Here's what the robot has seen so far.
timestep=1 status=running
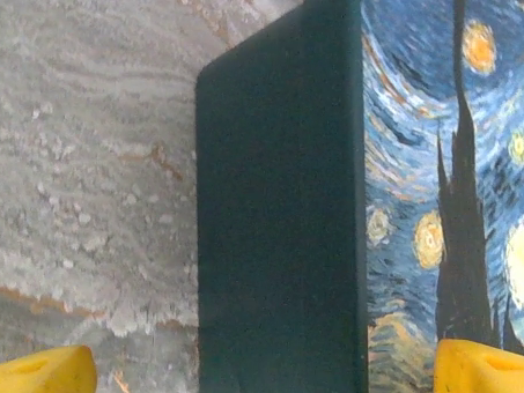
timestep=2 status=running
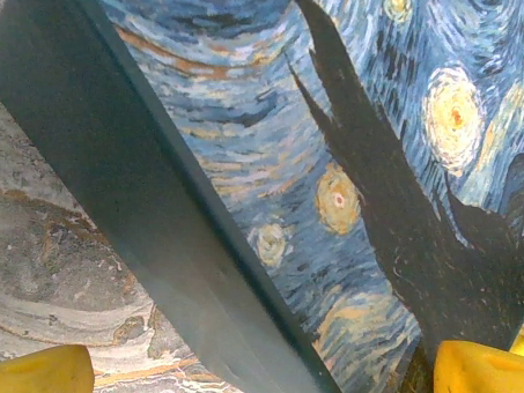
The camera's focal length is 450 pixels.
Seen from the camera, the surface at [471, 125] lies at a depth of 101 mm.
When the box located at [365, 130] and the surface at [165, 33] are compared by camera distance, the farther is the box located at [365, 130].
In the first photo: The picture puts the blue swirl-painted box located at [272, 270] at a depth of 108 mm.
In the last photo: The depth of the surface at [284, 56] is 69 mm.
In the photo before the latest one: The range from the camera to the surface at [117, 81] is 134 mm.
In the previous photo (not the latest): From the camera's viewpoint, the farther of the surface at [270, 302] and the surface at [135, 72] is the surface at [135, 72].
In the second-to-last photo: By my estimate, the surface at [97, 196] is 130 mm from the camera.
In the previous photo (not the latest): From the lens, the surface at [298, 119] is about 98 mm away.
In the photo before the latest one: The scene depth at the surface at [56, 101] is 125 mm.
